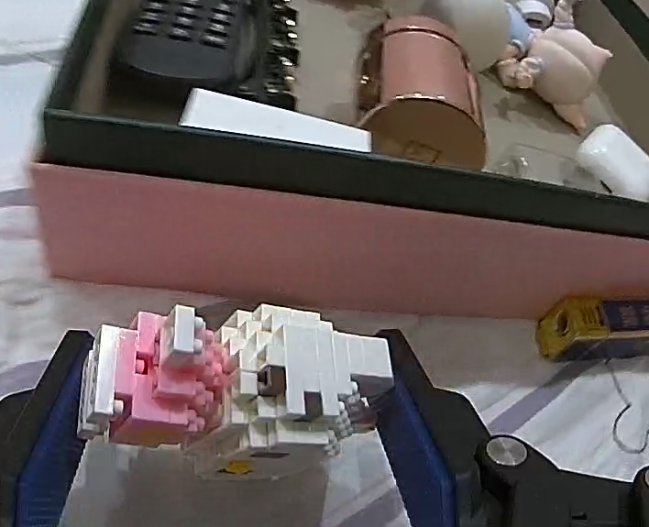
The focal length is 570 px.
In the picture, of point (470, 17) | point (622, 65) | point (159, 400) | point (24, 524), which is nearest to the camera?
point (24, 524)

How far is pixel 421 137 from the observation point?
0.17m

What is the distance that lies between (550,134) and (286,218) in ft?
0.59

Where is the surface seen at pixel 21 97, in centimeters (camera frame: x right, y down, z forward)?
(-10.7, -5.8, 17.4)

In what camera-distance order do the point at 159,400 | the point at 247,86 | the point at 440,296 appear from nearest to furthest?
the point at 159,400, the point at 440,296, the point at 247,86

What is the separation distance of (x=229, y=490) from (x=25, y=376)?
0.06 meters

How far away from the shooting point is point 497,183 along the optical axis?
0.13 m

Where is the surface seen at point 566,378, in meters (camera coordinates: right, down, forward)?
(0.084, 0.040, 0.179)

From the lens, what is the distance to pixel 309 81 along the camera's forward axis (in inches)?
8.67

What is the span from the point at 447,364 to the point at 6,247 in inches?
5.27

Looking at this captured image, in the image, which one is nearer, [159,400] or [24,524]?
[24,524]

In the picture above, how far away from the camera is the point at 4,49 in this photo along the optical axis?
0.18 m

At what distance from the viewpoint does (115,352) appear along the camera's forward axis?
89 millimetres

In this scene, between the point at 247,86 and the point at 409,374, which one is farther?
the point at 247,86

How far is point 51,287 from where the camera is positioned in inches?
5.55

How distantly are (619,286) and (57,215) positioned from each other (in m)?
0.18

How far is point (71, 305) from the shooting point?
140 millimetres

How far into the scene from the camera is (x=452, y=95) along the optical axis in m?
0.17

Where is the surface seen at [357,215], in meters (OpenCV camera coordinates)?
(0.008, -0.011, 0.134)

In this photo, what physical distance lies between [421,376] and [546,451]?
0.09 m

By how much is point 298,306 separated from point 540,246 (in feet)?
0.23

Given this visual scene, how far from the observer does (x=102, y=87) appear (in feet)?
0.55
